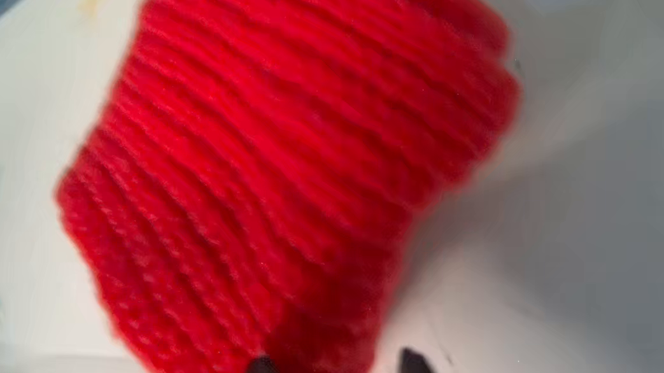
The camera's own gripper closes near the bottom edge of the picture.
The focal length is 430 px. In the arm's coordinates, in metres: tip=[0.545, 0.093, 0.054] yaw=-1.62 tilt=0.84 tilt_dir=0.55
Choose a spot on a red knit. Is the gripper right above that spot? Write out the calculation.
Red knit: pixel (314, 94)
Going straight down, the gripper lands at: (324, 370)
Offset right in the picture ≈ 0.001 m
Offset up in the picture ≈ 0.057 m
Picture right, in the arm's axes = (cos(yaw), sin(yaw)) = (cos(-1.62), sin(-1.62)) = (-0.049, -0.999)
Picture up, in the arm's axes = (-sin(yaw), cos(yaw)) = (0.999, -0.049)
Move = offset right × picture right + offset up × picture up = 0.001 × (-0.049, -0.999) + 0.057 × (0.999, -0.049) = (0.057, -0.004) m
New position = tip + move = (0.545, 0.093) + (0.057, -0.004) = (0.602, 0.089) m
Distance to move = √(0.057² + (-0.004)²) = 0.057 m
Lined up (within 0.02 m)? 0.057 ≥ 0.02, so no
